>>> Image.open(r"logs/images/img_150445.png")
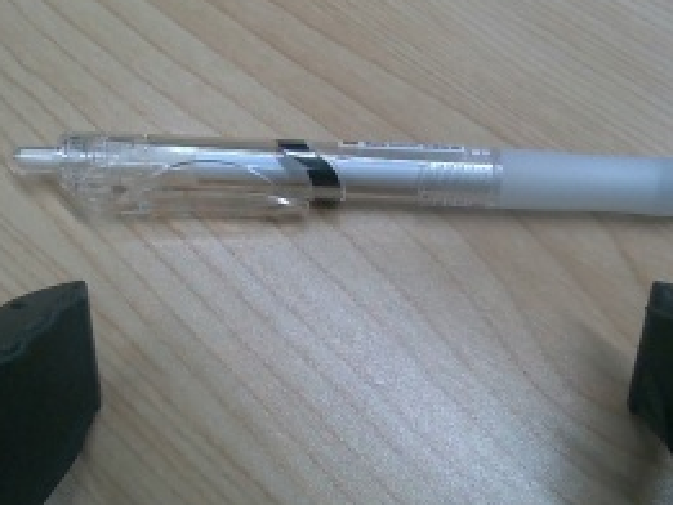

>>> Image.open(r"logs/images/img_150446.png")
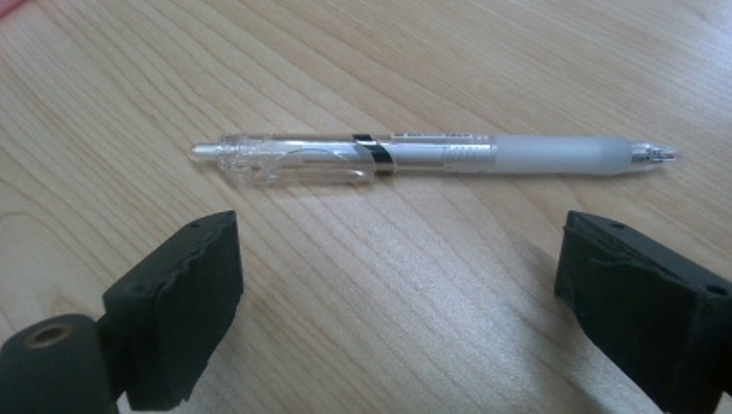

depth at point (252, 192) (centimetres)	12.2
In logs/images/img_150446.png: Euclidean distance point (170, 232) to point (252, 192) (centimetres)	2.8
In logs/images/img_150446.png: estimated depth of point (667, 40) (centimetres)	14.1
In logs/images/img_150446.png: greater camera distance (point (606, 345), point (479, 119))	point (479, 119)
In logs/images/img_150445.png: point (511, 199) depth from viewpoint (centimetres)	11.0
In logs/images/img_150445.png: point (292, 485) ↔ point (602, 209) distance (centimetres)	7.8
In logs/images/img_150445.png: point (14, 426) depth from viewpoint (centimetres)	6.2
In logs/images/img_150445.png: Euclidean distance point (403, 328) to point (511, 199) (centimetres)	3.3
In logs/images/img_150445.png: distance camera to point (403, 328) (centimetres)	10.3
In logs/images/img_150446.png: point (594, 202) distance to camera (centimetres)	11.2
